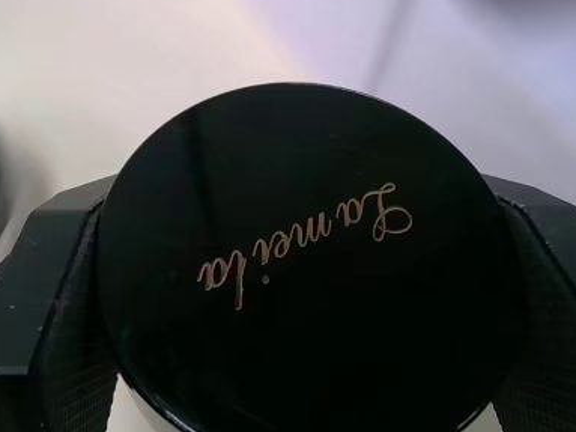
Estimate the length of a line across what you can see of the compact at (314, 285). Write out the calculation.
True size: about 4.9 cm
Opposite edges: (114, 352), (505, 222)
Size in pixels = sqrt((505 - 114)^2 + (352 - 222)^2) = 412 px
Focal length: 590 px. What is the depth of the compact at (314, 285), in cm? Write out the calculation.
Distance = focal length * true size / size in pixels = 590 * 4.9 / 412 = 7.0 cm
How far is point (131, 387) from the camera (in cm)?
6.4
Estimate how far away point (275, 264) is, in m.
0.069
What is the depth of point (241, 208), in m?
0.073
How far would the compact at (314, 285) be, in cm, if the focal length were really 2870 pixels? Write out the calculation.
Distance = focal length * true size / size in pixels = 2870 * 4.9 / 412 = 34.1 cm
